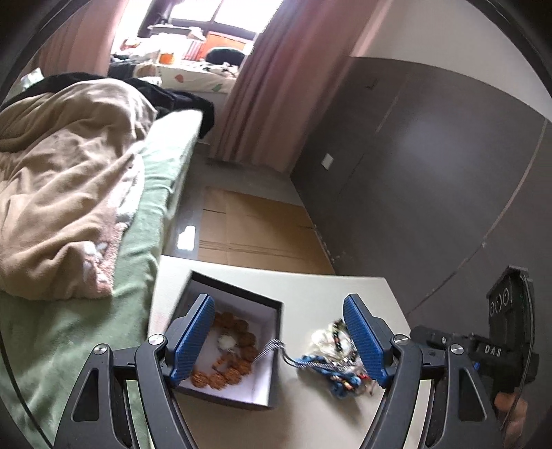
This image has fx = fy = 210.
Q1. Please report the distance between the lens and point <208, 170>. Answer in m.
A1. 1.345 meters.

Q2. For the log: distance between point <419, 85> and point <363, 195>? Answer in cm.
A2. 65.3 centimeters.

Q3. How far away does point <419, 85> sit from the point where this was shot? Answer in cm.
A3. 61.9 centimeters.

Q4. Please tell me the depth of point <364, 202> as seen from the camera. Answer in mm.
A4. 947 millimeters.

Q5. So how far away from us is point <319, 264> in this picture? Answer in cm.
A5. 107.7 centimeters.

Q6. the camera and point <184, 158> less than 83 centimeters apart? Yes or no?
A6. Yes.

